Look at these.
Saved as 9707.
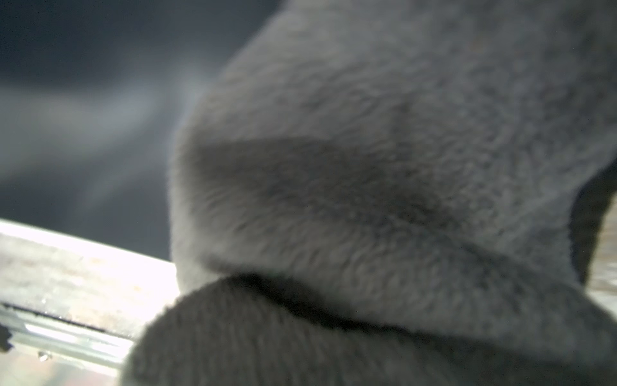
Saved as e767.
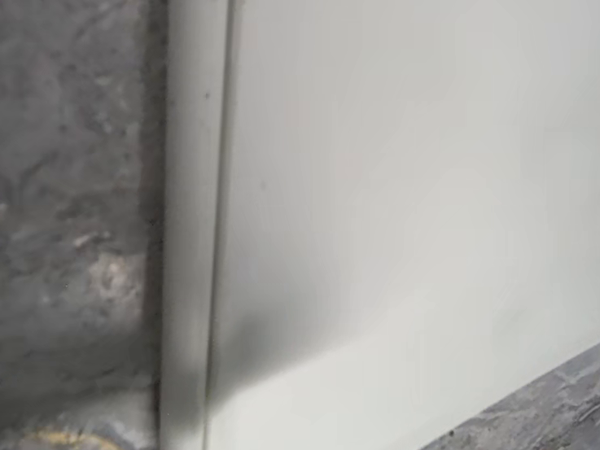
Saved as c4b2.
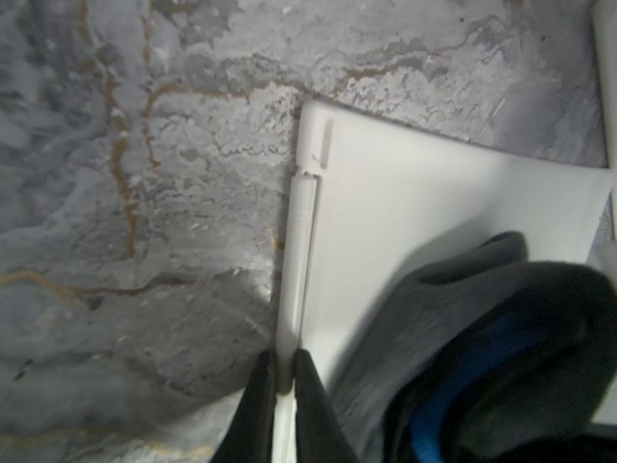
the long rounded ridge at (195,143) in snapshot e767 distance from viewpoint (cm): 8.3
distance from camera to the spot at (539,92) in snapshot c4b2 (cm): 12.2
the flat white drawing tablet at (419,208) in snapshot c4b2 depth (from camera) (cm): 10.2
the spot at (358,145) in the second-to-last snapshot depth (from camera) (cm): 10.0
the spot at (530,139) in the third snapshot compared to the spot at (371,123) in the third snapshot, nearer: spot at (371,123) in the third snapshot
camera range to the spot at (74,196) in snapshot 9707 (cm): 9.1
